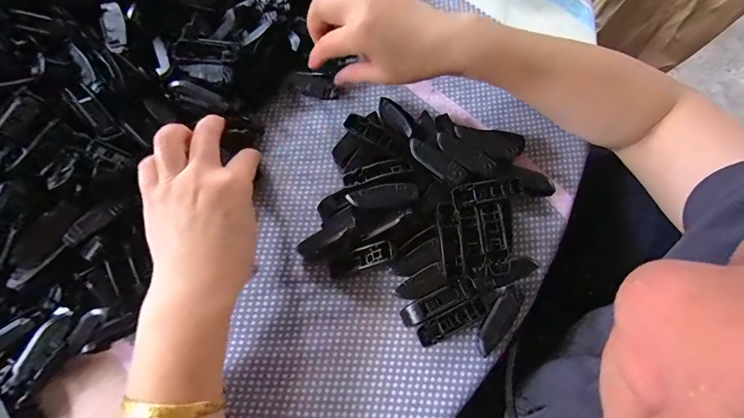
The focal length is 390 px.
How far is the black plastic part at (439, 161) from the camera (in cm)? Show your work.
Edges: (409, 140), (463, 182)
Physical size ≈ 5.5 cm
Apparent size = √((463 − 409)² + (182 − 140)²) = 68 px
Depth = focal length × physical size / apparent size = 390 × 5.5 / 68 = 31.5 cm
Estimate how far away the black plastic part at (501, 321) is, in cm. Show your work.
Edges: (521, 292), (482, 355)
Physical size ≈ 5.7 cm
Apparent size = √((521 − 482)² + (355 − 292)²) = 74 px
Depth = focal length × physical size / apparent size = 390 × 5.7 / 74 = 30.0 cm
